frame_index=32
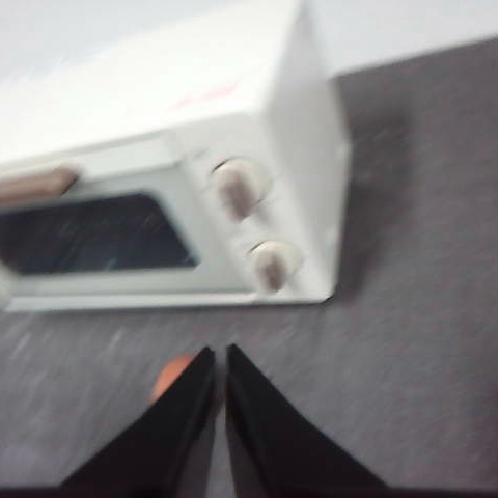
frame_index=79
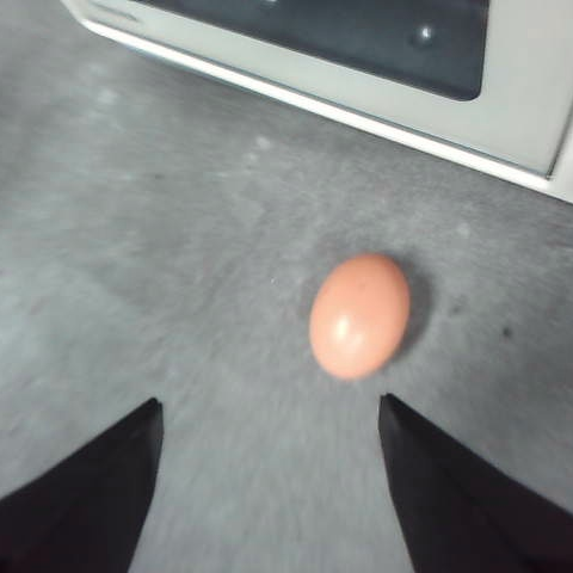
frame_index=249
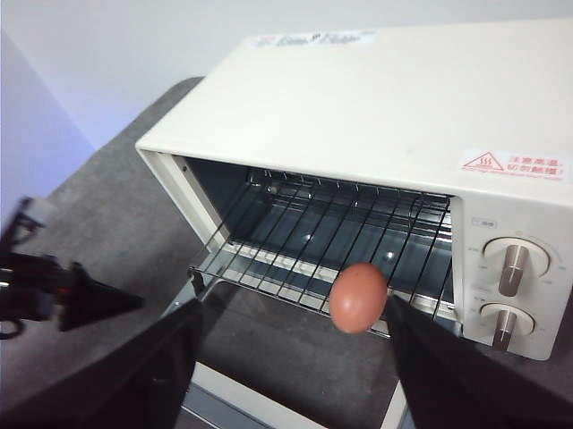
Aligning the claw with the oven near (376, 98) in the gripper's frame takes 6.5 cm right and 4.1 cm up.
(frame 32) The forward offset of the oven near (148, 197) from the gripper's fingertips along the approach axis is 22.4 cm.
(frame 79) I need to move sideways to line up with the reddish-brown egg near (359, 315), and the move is 3.8 cm right.
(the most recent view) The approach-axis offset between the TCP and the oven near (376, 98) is 22.5 cm.
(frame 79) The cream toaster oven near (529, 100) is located 15.1 cm from the end effector's fingertips.
